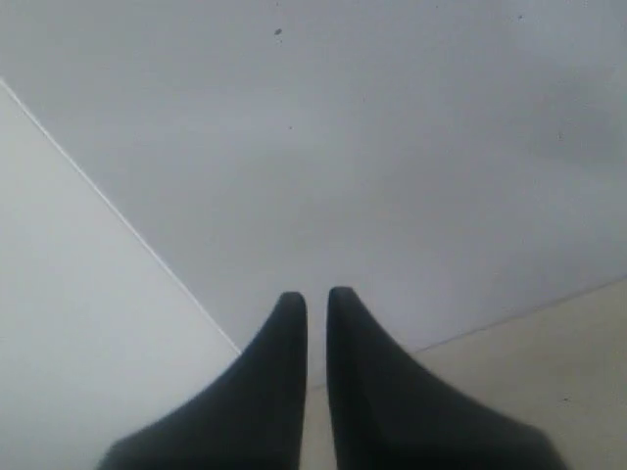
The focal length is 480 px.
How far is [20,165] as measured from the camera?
506 mm

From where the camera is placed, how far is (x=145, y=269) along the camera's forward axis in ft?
1.847

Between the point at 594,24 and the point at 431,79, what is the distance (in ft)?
0.427

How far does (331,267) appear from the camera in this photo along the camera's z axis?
548 millimetres

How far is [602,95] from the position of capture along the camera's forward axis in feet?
1.390

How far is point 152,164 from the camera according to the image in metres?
0.501

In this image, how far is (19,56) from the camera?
0.457 m

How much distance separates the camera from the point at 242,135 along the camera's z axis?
469 millimetres

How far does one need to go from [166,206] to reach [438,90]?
30.5 centimetres

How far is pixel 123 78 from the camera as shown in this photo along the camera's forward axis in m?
0.454

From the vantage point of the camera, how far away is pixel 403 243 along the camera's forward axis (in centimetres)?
52.5

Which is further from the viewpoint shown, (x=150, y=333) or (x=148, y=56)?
(x=150, y=333)

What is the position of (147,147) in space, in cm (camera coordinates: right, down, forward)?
(-16.6, -6.7, 49.1)

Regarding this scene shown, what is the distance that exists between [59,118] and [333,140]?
27.6cm

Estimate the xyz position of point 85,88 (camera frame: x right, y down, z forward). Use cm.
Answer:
(-21.6, -11.9, 46.5)

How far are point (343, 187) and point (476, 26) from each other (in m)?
0.186

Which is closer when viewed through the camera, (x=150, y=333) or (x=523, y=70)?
(x=523, y=70)

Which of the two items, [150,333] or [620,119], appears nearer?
[620,119]

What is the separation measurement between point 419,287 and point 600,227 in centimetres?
19.1

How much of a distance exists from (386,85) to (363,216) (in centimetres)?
14.0

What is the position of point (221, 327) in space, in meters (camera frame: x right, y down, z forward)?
(-0.114, 0.146, 0.616)
